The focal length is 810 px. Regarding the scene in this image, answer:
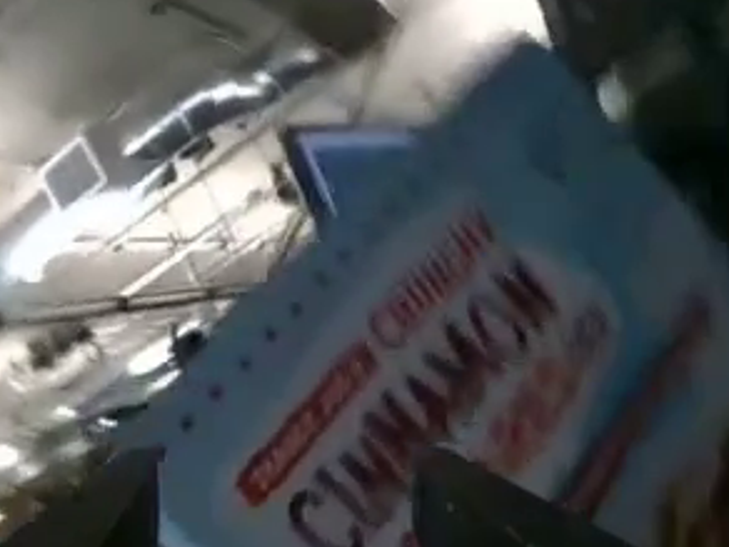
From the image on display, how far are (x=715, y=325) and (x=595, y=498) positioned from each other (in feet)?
0.262

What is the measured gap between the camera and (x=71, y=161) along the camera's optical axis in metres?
3.813

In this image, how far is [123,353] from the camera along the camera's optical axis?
495.3 centimetres

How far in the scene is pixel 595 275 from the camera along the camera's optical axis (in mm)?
278

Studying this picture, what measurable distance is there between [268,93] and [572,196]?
3711 mm

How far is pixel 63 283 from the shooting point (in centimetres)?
440.6

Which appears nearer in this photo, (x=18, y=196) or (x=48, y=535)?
(x=48, y=535)

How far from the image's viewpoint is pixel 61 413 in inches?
187.41

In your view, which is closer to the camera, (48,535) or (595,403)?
(48,535)

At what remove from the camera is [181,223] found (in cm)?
485.8

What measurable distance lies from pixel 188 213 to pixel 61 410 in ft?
4.801

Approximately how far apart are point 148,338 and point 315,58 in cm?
212.5

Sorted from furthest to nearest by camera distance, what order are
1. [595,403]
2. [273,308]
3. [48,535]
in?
1. [595,403]
2. [273,308]
3. [48,535]

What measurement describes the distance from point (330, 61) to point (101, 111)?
1118 millimetres

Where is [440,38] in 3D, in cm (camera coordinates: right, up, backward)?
(32.1, 106.8, -392.2)

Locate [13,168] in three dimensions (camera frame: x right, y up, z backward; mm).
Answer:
(-1720, 525, -3788)

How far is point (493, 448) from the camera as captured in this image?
0.243 m

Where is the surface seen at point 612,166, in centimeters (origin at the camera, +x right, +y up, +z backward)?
(8.0, 3.5, -29.2)

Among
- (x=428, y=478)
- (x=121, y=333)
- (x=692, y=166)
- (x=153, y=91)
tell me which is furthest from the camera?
(x=121, y=333)

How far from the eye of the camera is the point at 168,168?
12.782 ft

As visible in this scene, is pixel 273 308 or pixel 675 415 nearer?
pixel 273 308

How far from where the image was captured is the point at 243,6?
3.697 m

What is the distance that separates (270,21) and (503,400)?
3.769m
